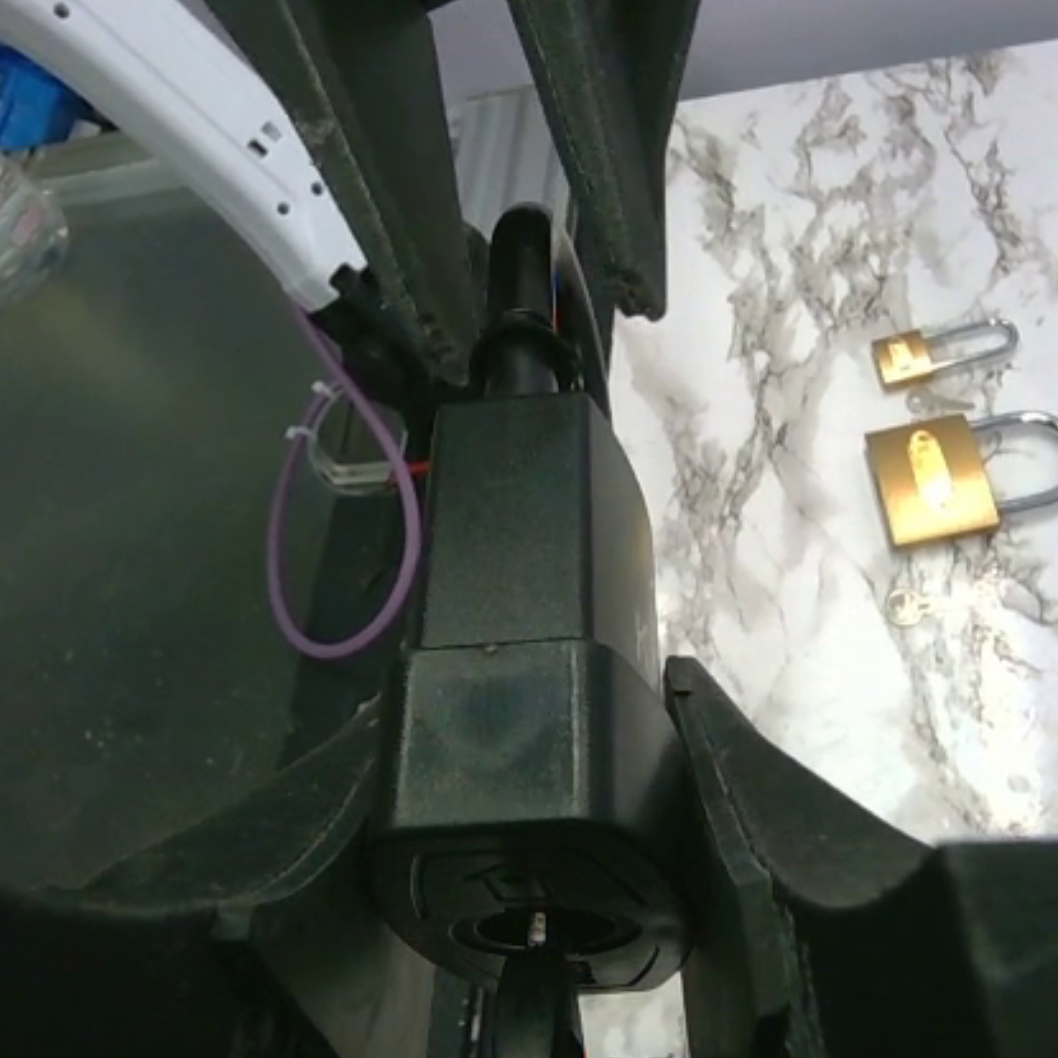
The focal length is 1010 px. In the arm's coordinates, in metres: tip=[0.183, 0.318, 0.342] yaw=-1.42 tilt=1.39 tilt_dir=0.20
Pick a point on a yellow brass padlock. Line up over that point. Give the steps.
Yellow brass padlock: pixel (926, 465)
Where the gripper would land: (559, 680)
Offset right in the image ~ 0.099 m
Offset up in the image ~ 0.222 m
Image right, in the arm's axes = (cos(yaw), sin(yaw)) = (cos(-1.42), sin(-1.42)) = (0.150, -0.989)
Image up, in the arm's axes = (-sin(yaw), cos(yaw)) = (0.989, 0.150)
Move = offset right * image right + offset up * image up = 0.099 * (0.150, -0.989) + 0.222 * (0.989, 0.150) = (0.234, -0.065) m
New position = tip + move = (0.183, 0.318) + (0.234, -0.065) = (0.417, 0.253) m
Distance to move = sqrt(0.234**2 + (-0.065)**2) = 0.243 m
Lined up already (within 0.02 m)? 0.243 >= 0.02, so no
